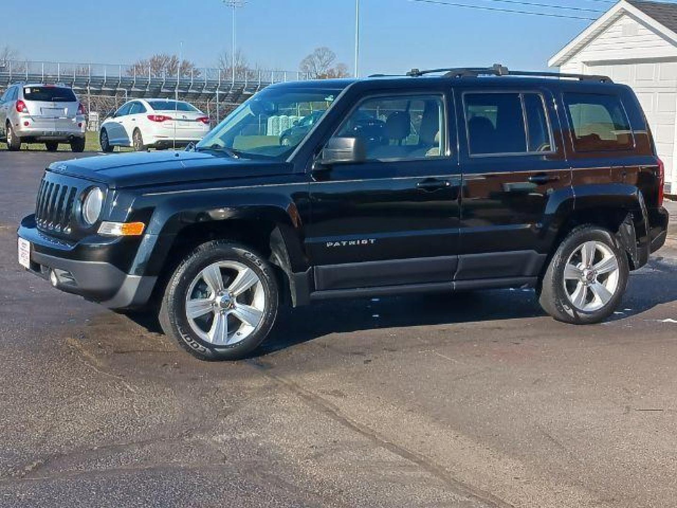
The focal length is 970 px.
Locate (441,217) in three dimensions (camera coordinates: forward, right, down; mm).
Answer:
(7051, 751, -268)

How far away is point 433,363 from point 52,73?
186ft

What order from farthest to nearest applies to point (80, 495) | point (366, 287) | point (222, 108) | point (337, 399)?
point (222, 108)
point (366, 287)
point (337, 399)
point (80, 495)

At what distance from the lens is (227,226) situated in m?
6.58

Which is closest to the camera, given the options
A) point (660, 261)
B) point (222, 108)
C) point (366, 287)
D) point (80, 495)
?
point (80, 495)

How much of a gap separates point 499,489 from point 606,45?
16.1 meters

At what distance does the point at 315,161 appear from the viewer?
6.65 metres

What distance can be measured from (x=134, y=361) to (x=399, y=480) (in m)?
2.45

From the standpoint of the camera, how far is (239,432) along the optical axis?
5062 millimetres

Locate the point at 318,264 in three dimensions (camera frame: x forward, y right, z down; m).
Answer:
(6.69, -0.14, 0.07)

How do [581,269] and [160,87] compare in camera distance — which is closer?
[581,269]

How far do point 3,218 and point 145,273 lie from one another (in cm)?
686

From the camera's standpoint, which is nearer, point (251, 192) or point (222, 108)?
point (251, 192)

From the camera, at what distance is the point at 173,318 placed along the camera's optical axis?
20.6 feet

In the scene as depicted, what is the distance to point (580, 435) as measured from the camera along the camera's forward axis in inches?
204

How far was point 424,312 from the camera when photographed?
26.6 ft

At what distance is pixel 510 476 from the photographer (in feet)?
15.1

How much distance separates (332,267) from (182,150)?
169 cm

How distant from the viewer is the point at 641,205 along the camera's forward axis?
26.0ft

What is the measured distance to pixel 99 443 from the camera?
484 centimetres

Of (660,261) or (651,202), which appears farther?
(660,261)

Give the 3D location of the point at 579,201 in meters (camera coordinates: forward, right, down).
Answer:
(7.59, 1.89, -0.41)

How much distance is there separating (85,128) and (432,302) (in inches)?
765
